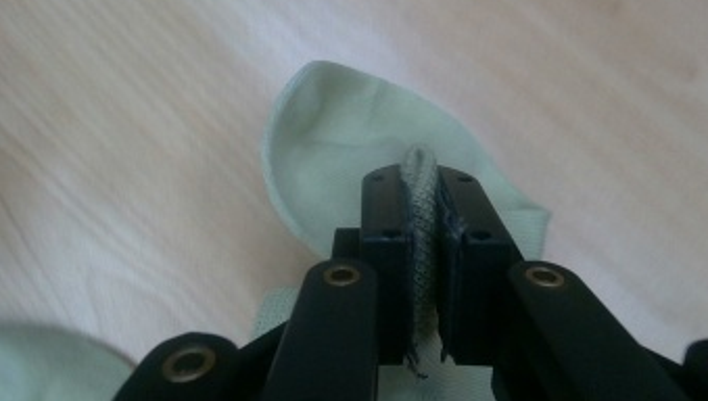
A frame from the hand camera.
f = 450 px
the spot at pixel 314,120 distance from viewpoint: 14.6 centimeters
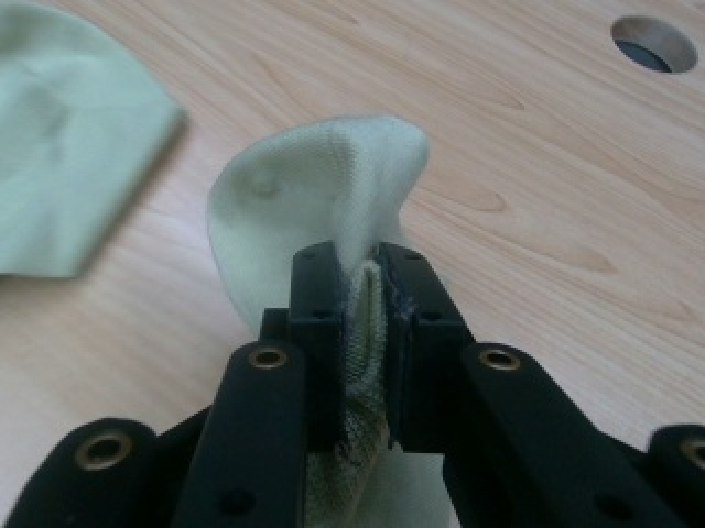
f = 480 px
the spot at pixel 60,399 distance from viewpoint: 14.6 centimeters
